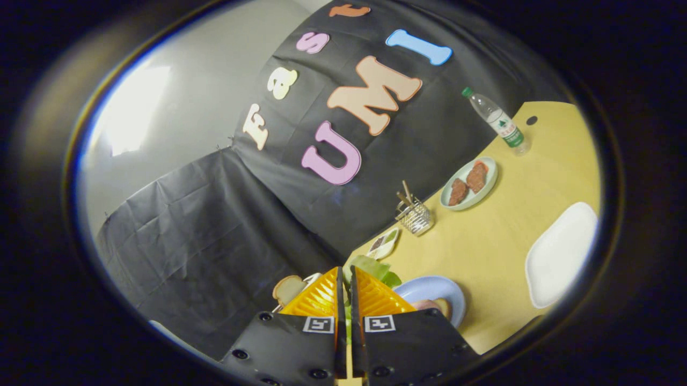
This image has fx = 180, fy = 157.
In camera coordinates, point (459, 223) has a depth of 0.377 meters.
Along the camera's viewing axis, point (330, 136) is 0.865 meters out.
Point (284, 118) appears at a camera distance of 0.922 meters.
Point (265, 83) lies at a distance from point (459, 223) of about 1.390 meters.
